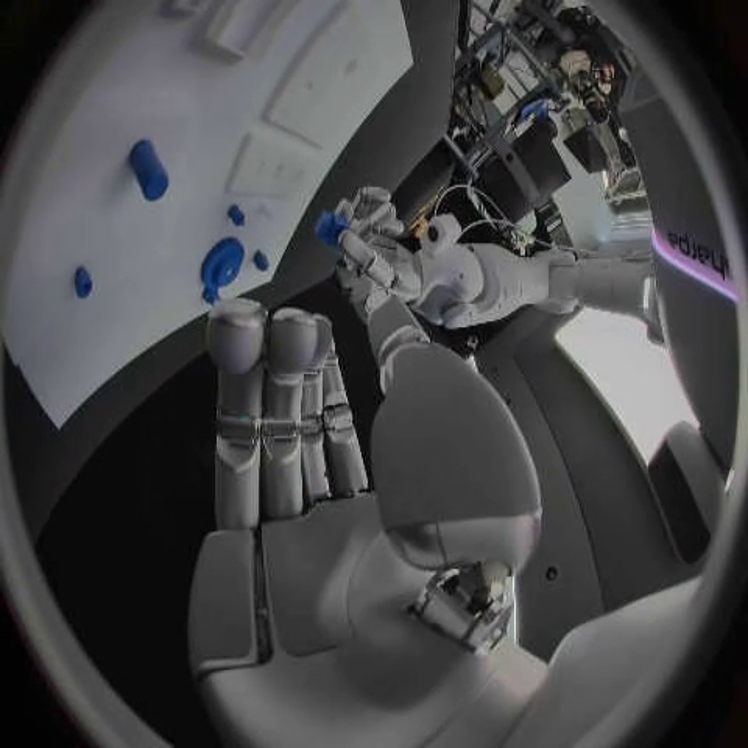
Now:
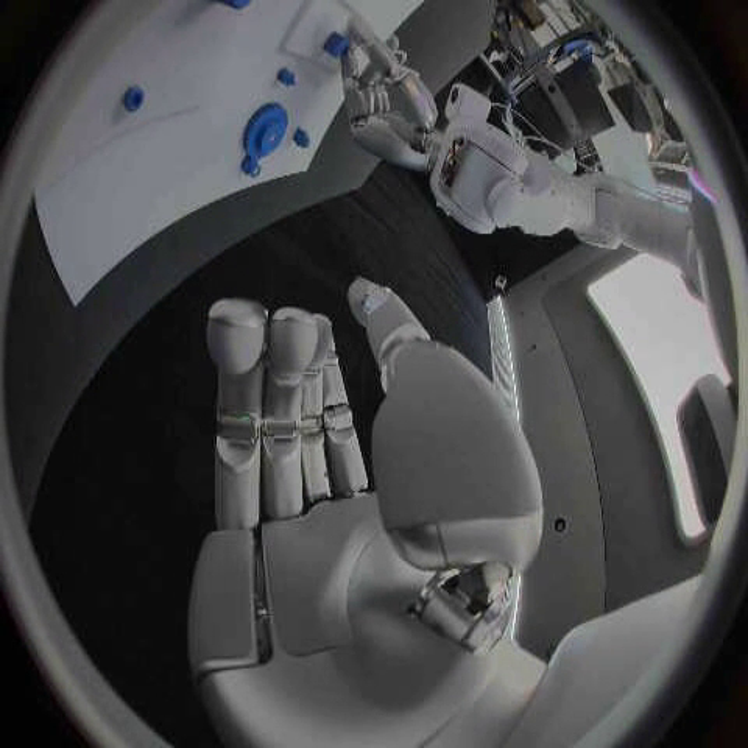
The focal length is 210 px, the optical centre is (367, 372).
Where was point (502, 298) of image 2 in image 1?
[475, 357]
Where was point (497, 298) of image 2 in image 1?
[470, 358]
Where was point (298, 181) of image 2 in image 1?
[262, 292]
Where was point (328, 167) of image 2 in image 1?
[292, 272]
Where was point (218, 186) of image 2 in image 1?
[182, 320]
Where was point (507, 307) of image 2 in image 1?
[480, 365]
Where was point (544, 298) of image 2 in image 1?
[515, 351]
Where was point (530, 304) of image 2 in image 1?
[502, 359]
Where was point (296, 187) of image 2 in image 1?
[262, 296]
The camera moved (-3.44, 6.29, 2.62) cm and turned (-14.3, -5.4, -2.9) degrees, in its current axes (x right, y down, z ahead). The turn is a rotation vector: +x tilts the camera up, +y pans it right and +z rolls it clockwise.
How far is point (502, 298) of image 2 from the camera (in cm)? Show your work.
Match in image 1: (475, 357)
Lens distortion: too large to triangulate
Depth by eye ≈ 226.5 cm
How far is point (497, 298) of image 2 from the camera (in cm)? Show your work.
Match in image 1: (470, 358)
Lens distortion: too large to triangulate
Depth by eye ≈ 233.5 cm
